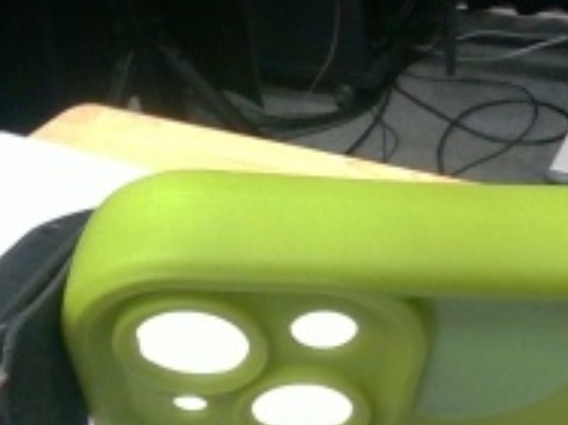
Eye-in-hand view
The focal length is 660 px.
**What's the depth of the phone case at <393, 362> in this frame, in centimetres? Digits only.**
7.4

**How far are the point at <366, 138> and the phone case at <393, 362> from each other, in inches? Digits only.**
65.4

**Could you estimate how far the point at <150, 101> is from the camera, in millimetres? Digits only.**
1659

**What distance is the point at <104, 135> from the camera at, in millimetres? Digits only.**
622

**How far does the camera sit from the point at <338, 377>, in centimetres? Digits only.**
7.6

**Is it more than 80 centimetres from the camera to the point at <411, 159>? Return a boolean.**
true

